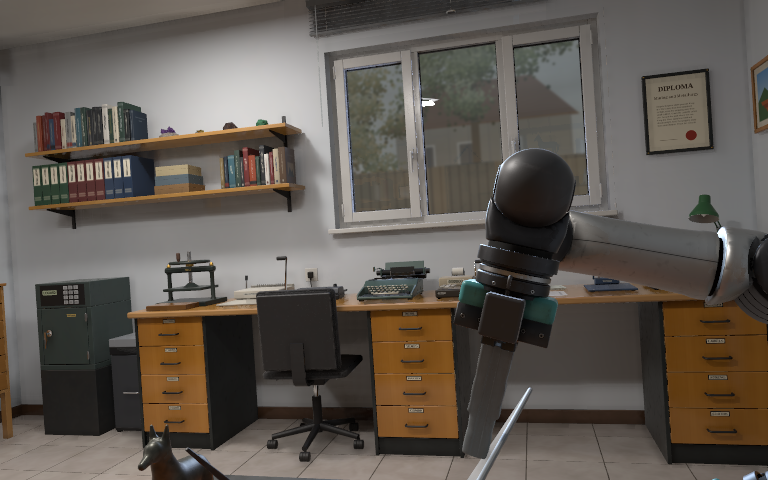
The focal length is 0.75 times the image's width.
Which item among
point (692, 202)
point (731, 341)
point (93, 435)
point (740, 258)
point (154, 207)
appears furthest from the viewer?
point (154, 207)

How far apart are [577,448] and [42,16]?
412.9 cm

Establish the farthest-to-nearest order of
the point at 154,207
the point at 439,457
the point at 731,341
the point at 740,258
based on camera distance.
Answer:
the point at 154,207, the point at 439,457, the point at 731,341, the point at 740,258

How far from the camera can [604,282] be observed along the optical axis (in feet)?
10.073

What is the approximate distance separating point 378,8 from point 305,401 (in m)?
2.523

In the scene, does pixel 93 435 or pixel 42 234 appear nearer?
pixel 93 435

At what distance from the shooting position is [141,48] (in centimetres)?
402.1

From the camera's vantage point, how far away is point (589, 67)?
3.374 meters

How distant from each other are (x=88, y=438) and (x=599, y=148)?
358.3cm

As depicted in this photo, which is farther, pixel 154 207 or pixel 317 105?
pixel 154 207

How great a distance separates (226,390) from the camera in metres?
3.470

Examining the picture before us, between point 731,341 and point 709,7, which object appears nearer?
point 731,341

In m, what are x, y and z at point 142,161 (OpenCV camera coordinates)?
(-1.598, -0.519, 3.868)

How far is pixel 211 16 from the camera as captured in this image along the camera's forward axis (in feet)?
12.751

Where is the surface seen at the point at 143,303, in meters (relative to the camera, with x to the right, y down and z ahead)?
(-1.669, 0.441, 4.057)

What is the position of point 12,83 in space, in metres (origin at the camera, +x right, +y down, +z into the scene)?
(-2.728, -1.149, 4.292)

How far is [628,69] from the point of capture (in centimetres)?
326.4

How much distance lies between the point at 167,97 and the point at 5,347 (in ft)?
6.362

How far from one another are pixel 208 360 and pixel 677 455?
8.040 feet

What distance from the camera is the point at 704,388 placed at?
2674 millimetres

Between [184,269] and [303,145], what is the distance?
1070mm

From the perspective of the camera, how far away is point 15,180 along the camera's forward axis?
4302 millimetres

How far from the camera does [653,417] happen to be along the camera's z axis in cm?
300.4
